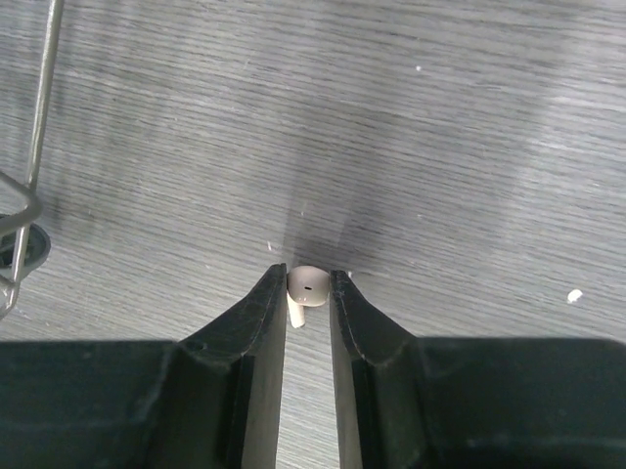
> Which of point (190, 144) and point (435, 70) is at the greater distance from the camera?
I'd go with point (190, 144).
> I'd like the distance from the camera to point (65, 39). Give it in m.
Close to 0.142 metres.
> How far back from the lens is point (283, 21)? Give it in m.
It's about 0.121 metres away.
> Quick sanity check: point (516, 254) more than 0.063 metres out from the camera? (Y/N)
Y
> What is the Euclidean distance between point (435, 70) and point (384, 25)? Give it in m.
Just about 0.020 metres.
> Tell me how far into the scene point (314, 143) sits, measured from the camera. Give it in m.
Depth: 0.135 metres.
> Judge whether point (384, 25) lies more than 0.07 metres away from the camera. (Y/N)
Y
